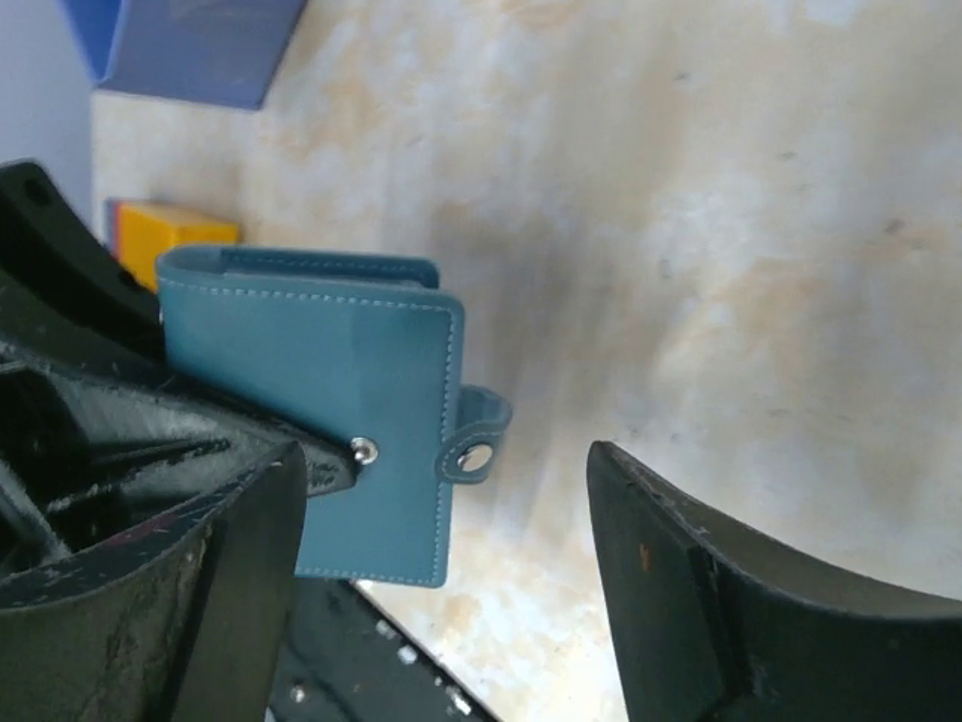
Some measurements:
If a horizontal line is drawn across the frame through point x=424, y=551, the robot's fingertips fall above it.
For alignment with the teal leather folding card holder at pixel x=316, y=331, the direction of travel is left.
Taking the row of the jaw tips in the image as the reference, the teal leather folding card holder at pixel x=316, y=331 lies above it.
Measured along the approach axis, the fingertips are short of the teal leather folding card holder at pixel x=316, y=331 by 3 cm.
